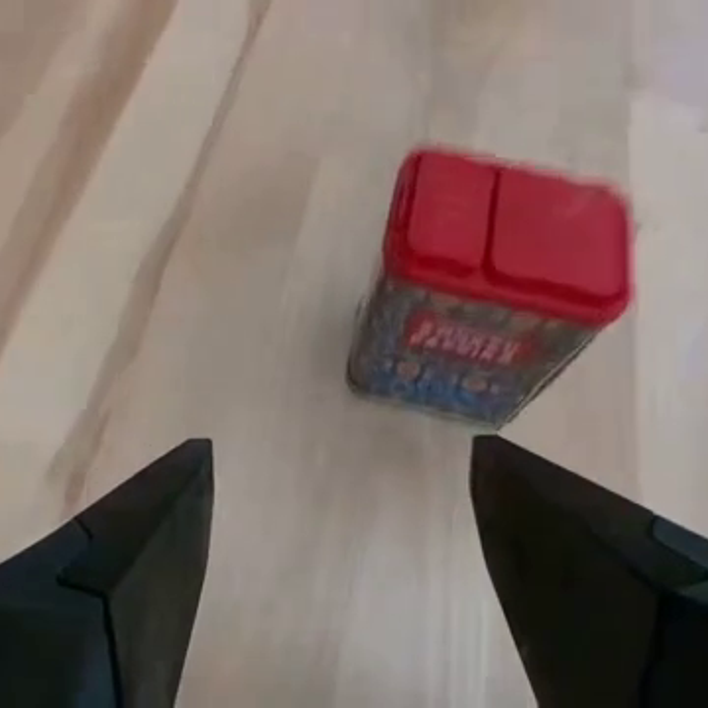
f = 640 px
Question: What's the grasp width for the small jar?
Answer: Around 2.3 inches.

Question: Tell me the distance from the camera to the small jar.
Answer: Around 6.4 inches.

